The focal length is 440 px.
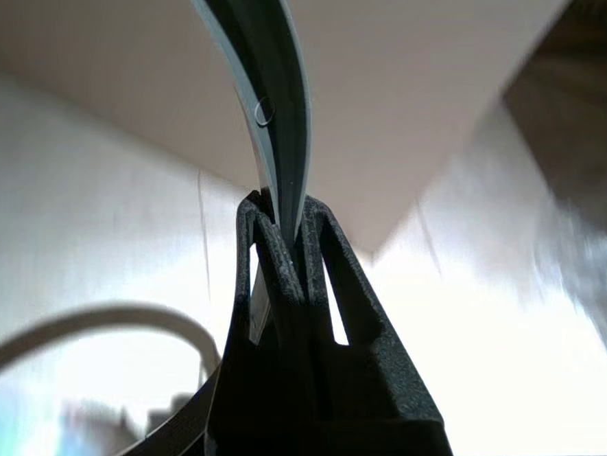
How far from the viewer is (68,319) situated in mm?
501

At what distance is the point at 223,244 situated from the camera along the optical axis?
1.900ft

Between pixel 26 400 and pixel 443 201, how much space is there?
596mm

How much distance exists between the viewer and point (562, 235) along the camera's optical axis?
2.105 feet

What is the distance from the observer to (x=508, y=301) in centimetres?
60.4

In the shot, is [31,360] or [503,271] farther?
[503,271]

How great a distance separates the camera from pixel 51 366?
475 mm

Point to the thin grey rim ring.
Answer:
[275, 80]

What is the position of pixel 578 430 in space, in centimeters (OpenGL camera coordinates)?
(31.2, -23.1, -53.8)

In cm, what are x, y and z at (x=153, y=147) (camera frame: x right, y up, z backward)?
(-21.8, 11.7, -61.8)

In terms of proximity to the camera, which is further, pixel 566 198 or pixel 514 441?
pixel 566 198

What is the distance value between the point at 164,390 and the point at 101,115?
39.7 cm

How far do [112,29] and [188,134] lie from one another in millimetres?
150

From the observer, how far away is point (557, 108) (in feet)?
2.619

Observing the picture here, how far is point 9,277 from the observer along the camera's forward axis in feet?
1.686

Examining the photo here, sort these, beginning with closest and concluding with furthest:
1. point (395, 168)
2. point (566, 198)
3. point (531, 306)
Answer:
point (395, 168) → point (531, 306) → point (566, 198)

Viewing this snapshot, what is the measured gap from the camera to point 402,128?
1.345ft

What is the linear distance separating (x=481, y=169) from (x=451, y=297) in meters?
0.227
